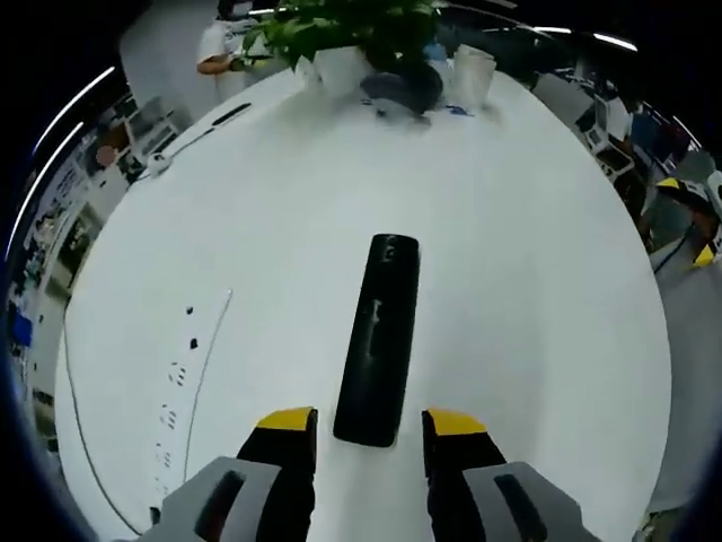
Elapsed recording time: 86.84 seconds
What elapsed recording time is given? 86.84 seconds
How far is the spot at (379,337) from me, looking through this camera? From the lens, the spot at (379,337) is about 16.0 centimetres away.
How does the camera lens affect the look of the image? The view is strongly curved by a wide fisheye-style lens, with dark corners.
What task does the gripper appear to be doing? Reaching for a long black object
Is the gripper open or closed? The gripper is open, with a gap between its two fingers.
